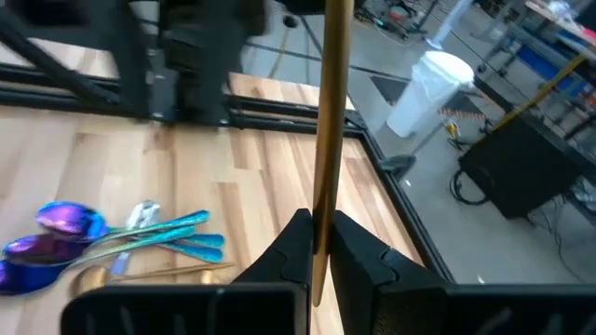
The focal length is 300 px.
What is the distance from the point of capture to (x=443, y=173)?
230.2 centimetres

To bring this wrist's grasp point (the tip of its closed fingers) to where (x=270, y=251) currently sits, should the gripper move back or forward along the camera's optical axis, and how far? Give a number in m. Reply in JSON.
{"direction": "back", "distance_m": 0.037}

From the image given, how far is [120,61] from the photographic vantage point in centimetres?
13.4

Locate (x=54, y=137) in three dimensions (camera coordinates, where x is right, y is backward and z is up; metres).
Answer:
(-0.339, -0.420, 0.045)

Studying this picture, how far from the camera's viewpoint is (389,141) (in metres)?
2.33

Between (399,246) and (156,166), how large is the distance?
0.41 metres

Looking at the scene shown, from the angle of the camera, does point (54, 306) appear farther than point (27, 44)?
No

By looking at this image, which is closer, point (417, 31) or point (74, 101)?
point (74, 101)

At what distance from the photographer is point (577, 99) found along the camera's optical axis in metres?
3.13

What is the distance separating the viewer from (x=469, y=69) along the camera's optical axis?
87.14 inches

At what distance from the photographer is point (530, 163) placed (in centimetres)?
199.3

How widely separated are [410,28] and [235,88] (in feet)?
14.76

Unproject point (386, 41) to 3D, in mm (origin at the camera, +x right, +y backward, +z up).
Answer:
(1188, -3941, 1677)

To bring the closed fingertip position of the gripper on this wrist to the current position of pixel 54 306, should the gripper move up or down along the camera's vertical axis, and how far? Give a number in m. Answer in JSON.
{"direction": "down", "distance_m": 0.117}

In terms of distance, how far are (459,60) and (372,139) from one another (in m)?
2.07

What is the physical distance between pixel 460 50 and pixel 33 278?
5293 mm

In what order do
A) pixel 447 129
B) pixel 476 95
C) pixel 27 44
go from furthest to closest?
pixel 476 95
pixel 447 129
pixel 27 44

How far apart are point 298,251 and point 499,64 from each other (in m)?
5.33

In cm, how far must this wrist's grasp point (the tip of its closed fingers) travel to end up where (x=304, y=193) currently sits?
40.8

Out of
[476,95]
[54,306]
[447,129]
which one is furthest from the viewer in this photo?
[476,95]

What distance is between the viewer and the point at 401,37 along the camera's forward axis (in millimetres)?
4287

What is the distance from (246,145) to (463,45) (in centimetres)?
515.0

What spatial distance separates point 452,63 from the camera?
2.15 meters

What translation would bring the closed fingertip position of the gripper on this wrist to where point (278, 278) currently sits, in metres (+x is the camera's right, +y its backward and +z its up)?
(-0.014, 0.049, -0.003)

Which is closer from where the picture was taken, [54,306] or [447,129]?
[54,306]

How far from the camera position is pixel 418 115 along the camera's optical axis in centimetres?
224.7

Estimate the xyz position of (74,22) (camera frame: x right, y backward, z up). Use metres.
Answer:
(-0.131, -0.178, 0.087)
